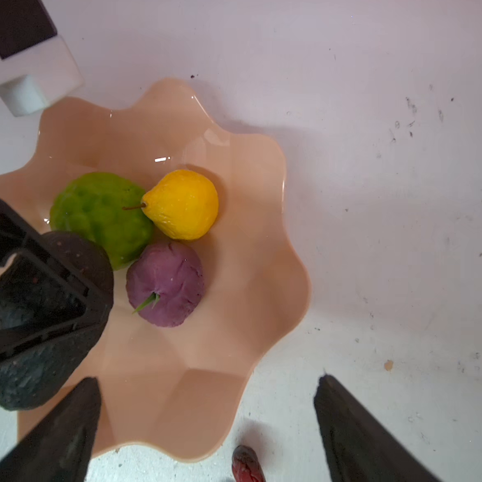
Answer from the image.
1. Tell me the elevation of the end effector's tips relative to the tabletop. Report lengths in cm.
13.7 cm
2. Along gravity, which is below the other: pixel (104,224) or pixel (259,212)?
pixel (259,212)
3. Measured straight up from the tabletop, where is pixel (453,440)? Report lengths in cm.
0.0 cm
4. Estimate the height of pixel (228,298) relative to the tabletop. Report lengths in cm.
2.3 cm
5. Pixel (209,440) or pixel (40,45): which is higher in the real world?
pixel (40,45)
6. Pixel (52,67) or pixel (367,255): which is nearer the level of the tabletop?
pixel (367,255)
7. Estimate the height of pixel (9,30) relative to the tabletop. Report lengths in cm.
16.7 cm
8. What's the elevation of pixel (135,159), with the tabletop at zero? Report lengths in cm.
2.7 cm
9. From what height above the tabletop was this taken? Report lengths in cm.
24.1 cm
